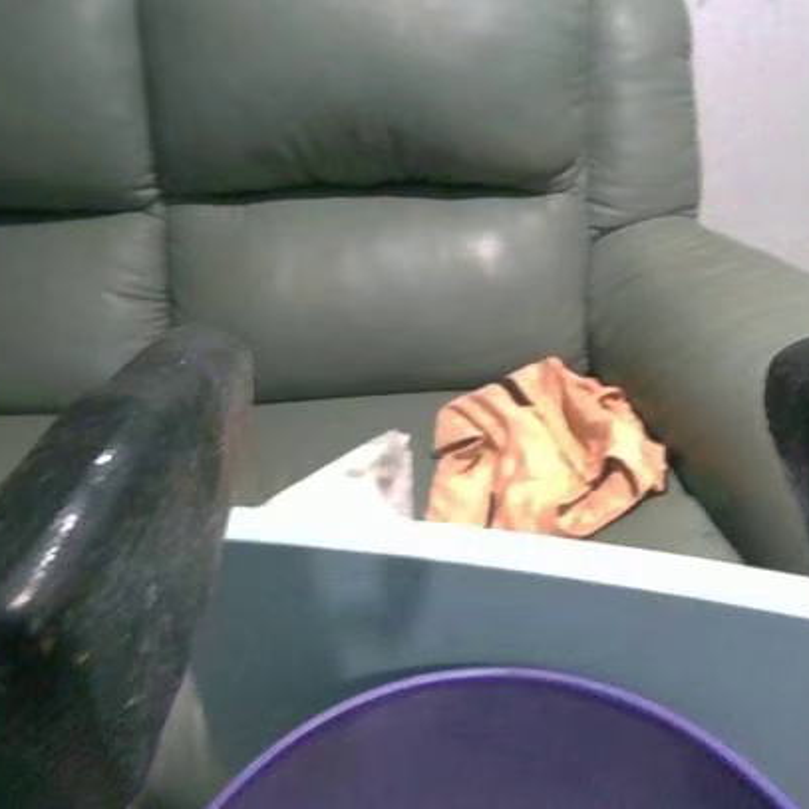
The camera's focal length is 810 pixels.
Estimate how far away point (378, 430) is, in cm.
89.1
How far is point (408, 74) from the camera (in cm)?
92.2
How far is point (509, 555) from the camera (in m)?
0.406
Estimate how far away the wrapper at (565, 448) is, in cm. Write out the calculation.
Physical size: about 23.6 cm
Endpoints: (436, 433), (667, 460)
Size in the image = sqrt((667 - 436)^2 + (460 - 433)^2) = 233 px
Depth = focal length * physical size / size in the image = 810 * 23.6 / 233 = 82.0 cm
